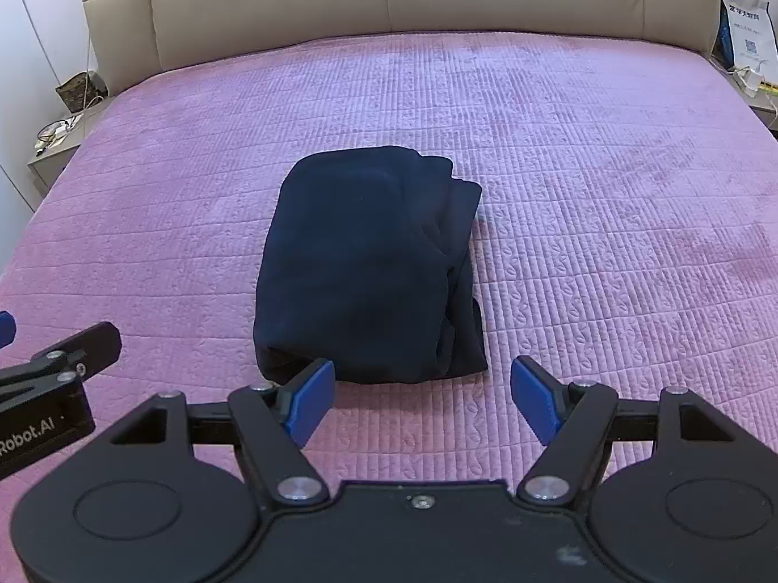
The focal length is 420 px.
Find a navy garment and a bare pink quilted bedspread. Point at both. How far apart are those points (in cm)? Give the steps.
Navy garment: at (365, 272), depth ≈ 43.0 cm
Bare pink quilted bedspread: at (648, 241), depth ≈ 53.7 cm
Offset in the image plane ≈ 37.8 cm
Depth offset = 53.7 - 43.0 = 10.7 cm
Distance = sqrt(offset in the image plane^2 + depth offset^2) = sqrt(37.8^2 + 10.7^2) = 39.3 cm
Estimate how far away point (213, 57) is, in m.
0.941
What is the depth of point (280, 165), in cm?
66.5
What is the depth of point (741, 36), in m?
1.012
